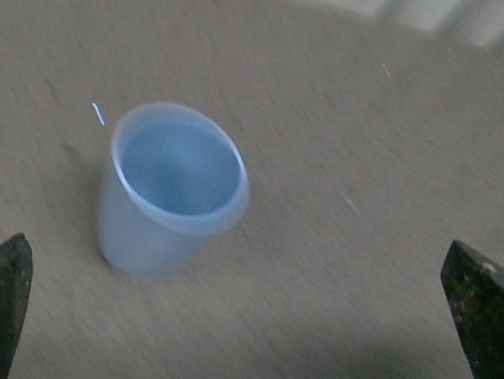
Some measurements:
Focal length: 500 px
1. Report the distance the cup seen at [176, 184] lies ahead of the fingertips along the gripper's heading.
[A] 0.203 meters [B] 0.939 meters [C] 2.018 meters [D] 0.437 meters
A
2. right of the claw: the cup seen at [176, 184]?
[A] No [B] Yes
A
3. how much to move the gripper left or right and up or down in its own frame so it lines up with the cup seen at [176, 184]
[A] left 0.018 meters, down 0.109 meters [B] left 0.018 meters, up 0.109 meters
A
